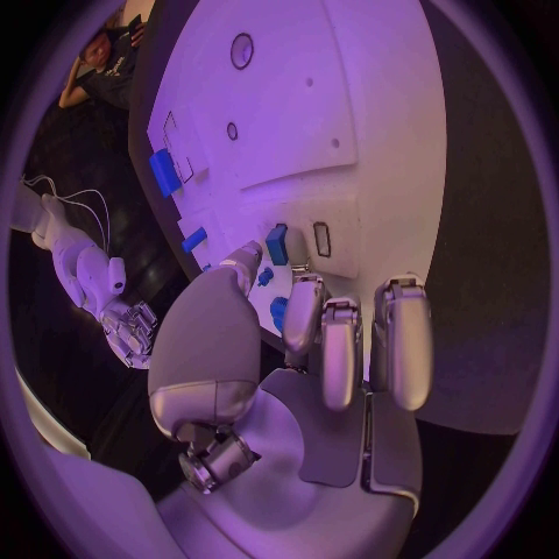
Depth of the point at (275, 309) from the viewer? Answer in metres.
Maybe 0.216 metres.

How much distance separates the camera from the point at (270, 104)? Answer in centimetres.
Somewhere near 8.0 centimetres.

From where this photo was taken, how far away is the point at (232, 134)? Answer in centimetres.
The camera is 10.8 centimetres from the point at (232, 134).

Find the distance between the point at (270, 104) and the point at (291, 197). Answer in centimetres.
About 5.7 centimetres, straight-line.

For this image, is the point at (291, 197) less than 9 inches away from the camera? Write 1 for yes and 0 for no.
1

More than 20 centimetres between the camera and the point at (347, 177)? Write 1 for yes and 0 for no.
0

